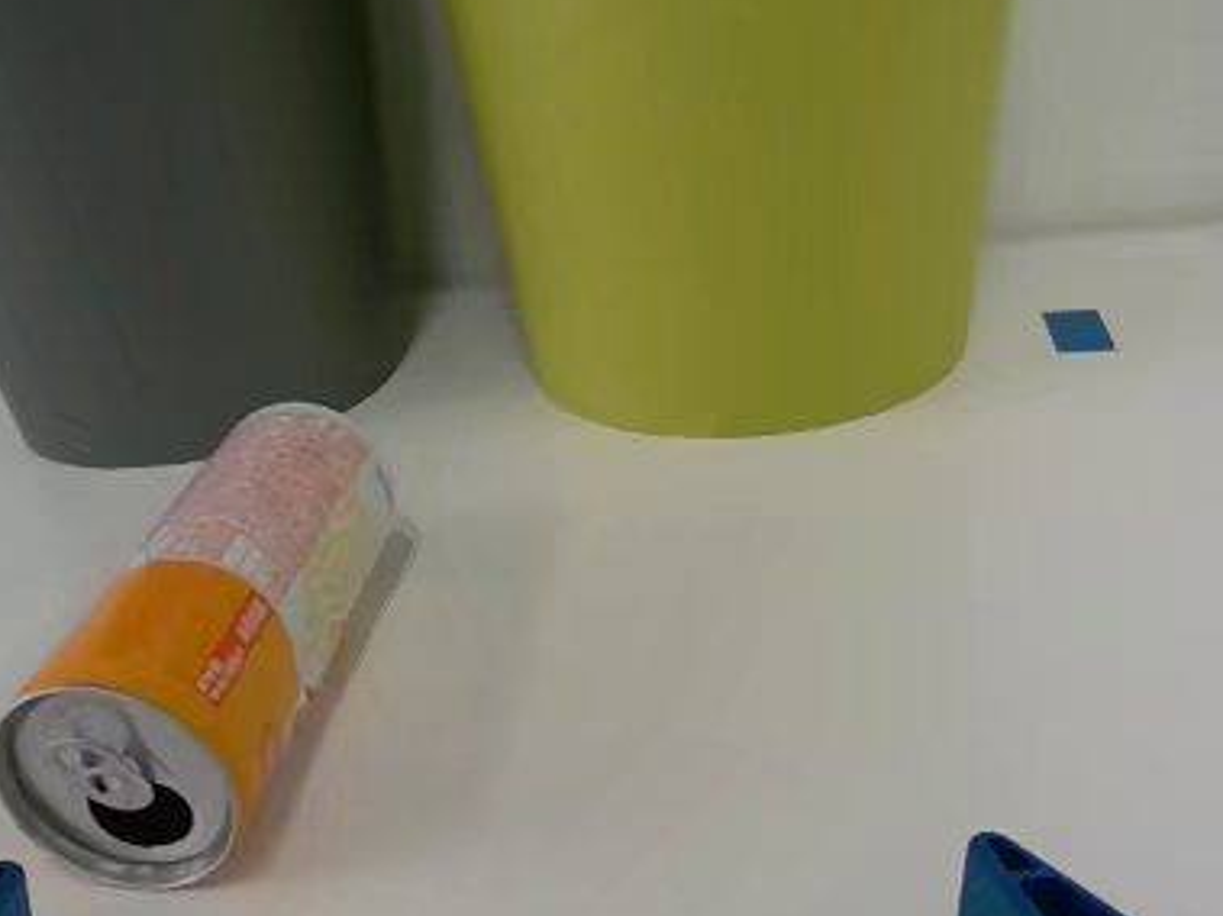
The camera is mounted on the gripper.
Operator: width of the slim can? A rough figure will do. Tell me briefly.
Robot: 5cm wide.
Operator: Which is the more distant of the slim can and the gray bin? Tell me briefly.
Robot: The gray bin is the more distant one.
Operator: how far apart the gray bin at pixel (117, 98) and the slim can at pixel (211, 637)
A rough figure will do. Tell me briefly.
Robot: Looks like 20cm.
